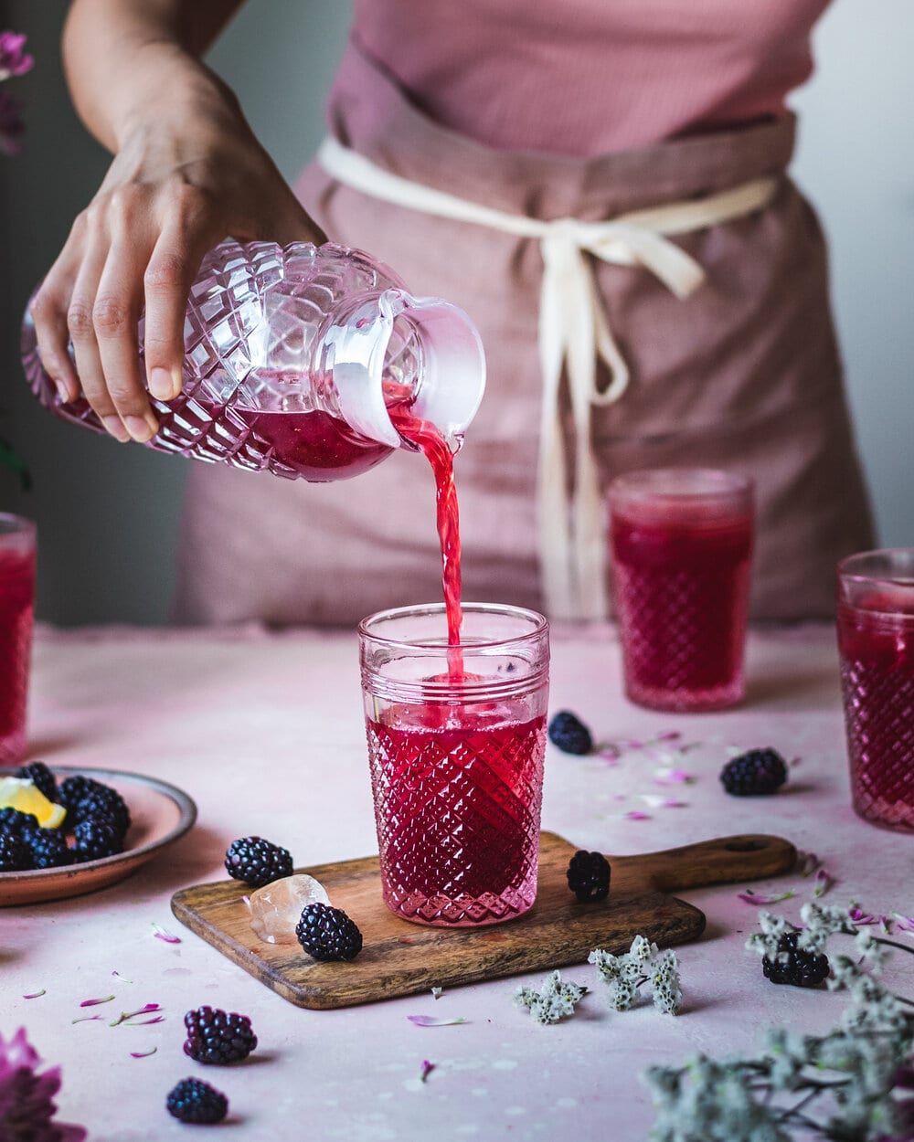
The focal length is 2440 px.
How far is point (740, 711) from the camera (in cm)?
127.9
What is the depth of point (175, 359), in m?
1.010
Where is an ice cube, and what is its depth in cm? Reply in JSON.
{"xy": [283, 905], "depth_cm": 95.2}
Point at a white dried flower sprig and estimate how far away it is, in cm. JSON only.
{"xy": [640, 976], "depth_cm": 90.4}
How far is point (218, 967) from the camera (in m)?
0.942
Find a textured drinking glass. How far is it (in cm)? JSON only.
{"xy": [457, 758], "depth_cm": 96.4}
